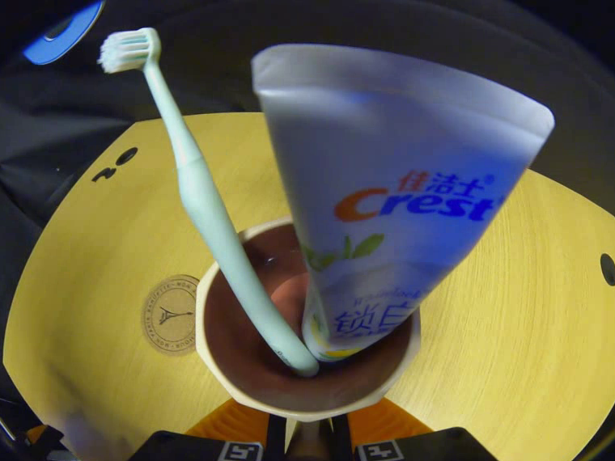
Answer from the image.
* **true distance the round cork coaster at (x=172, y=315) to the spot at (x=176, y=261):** 6.6cm
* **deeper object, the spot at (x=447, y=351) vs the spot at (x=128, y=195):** the spot at (x=128, y=195)
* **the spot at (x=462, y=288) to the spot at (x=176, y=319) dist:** 26.9cm
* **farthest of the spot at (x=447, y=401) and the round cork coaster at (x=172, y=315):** the round cork coaster at (x=172, y=315)
